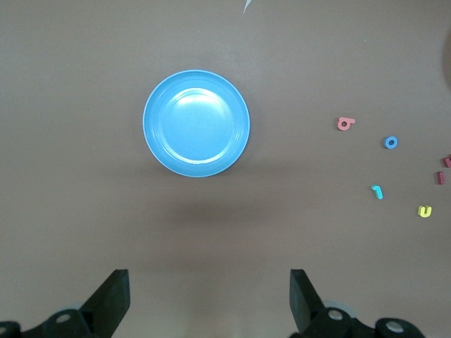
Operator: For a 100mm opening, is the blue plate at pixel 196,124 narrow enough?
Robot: No
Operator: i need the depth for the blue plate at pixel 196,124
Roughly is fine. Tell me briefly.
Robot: Somewhere near 522mm.
